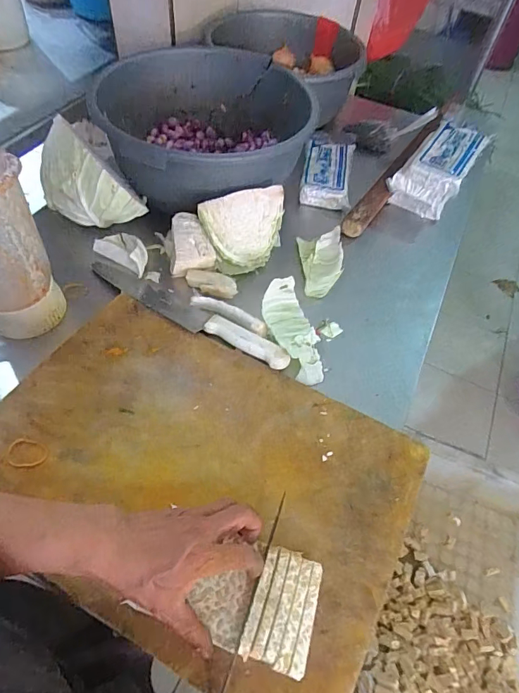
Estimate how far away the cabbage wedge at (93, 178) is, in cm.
68.6
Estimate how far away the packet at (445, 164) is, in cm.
84.9
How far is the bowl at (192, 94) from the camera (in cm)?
77.6
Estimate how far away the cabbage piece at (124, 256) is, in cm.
69.1
